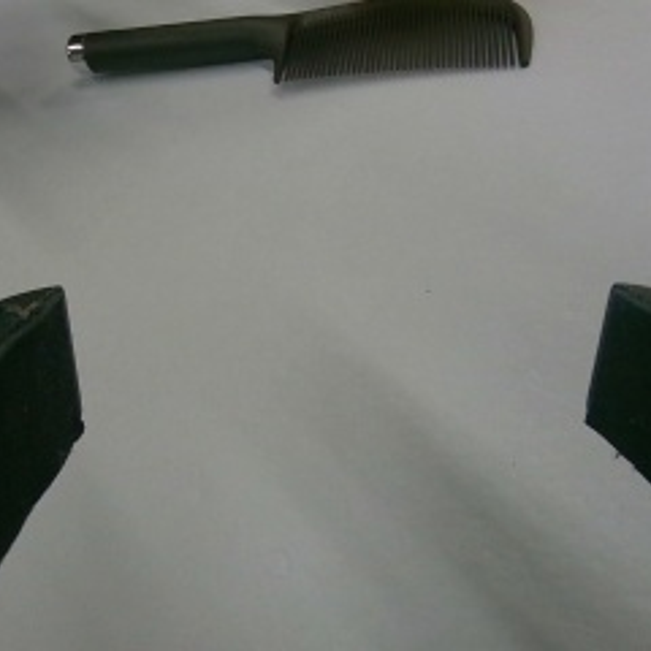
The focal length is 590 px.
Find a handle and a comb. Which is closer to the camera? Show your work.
Handle: at (183, 47), depth ≈ 28.0 cm
Comb: at (400, 33), depth ≈ 25.3 cm
Comparison: 25.3 < 28.0
Closer to the camera: comb
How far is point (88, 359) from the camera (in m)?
0.200
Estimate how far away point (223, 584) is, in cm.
14.6
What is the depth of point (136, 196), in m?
0.244
